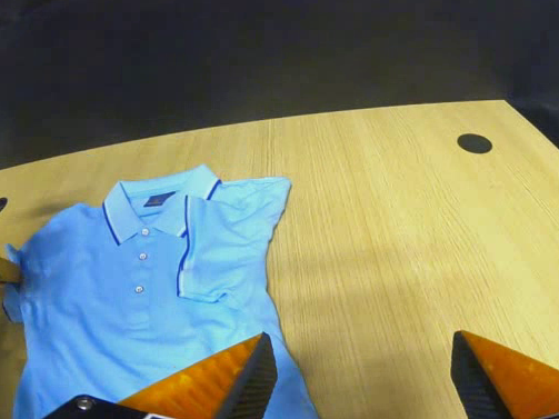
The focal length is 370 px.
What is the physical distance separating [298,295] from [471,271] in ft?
0.516

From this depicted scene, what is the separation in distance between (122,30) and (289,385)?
0.486 metres

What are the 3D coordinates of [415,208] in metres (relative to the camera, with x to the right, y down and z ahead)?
(0.142, 0.000, 0.356)

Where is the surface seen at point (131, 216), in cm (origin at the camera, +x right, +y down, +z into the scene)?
(-18.4, 1.1, 41.4)

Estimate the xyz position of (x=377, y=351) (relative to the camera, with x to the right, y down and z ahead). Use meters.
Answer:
(0.070, 0.126, 0.248)

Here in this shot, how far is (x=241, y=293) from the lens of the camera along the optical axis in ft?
0.999

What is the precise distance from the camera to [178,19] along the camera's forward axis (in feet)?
1.248

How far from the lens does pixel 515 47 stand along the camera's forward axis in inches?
15.30

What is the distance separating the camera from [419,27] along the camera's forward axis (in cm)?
38.5

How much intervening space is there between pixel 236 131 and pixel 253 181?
0.497ft

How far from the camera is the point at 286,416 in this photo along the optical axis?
0.219 meters

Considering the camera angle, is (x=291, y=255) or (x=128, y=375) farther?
(x=291, y=255)

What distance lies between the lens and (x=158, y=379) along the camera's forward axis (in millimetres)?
256

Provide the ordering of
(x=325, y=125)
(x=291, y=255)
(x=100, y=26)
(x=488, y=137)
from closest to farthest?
(x=291, y=255) < (x=100, y=26) < (x=488, y=137) < (x=325, y=125)

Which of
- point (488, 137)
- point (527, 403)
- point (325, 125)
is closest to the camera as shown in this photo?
point (527, 403)

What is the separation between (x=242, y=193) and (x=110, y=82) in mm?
288

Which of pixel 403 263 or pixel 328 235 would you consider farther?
pixel 328 235

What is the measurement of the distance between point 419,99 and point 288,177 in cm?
26.4

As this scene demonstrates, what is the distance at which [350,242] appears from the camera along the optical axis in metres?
0.338

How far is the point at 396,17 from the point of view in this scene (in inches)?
14.80

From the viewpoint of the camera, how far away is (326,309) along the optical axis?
0.942 ft

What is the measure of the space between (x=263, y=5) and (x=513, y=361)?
1.482 ft

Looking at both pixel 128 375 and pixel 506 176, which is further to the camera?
pixel 506 176
